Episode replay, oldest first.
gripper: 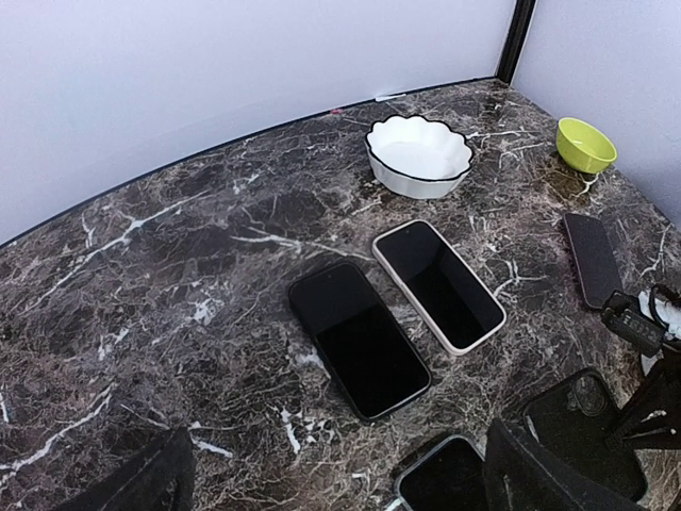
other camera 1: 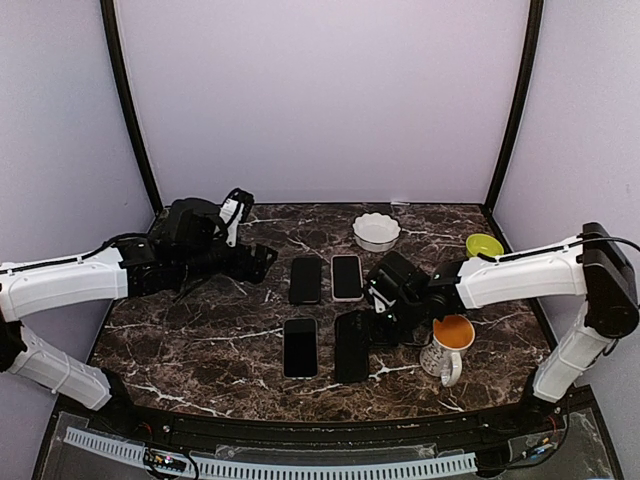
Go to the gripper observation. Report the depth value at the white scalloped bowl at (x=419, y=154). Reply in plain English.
Roughly 471 mm.
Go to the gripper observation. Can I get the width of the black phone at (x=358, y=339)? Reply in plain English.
Best guess: 76 mm.
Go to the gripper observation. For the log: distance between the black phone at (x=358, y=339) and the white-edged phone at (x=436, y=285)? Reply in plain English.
~97 mm
